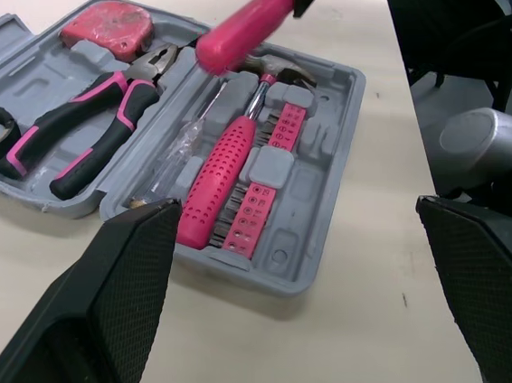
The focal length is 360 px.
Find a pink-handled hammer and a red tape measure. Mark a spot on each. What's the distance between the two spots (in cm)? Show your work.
Pink-handled hammer: pixel (224, 180), depth ≈ 20.9 cm
Red tape measure: pixel (107, 27), depth ≈ 28.0 cm
Offset in the image plane ≈ 15.8 cm
Depth offset = 28.0 − 20.9 = 7.1 cm
Distance = √(offset in the image plane² + depth offset²) = √(15.8² + 7.1²) = 17.3 cm
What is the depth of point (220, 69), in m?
0.185
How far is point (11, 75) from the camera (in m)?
0.245
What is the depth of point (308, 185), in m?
0.223
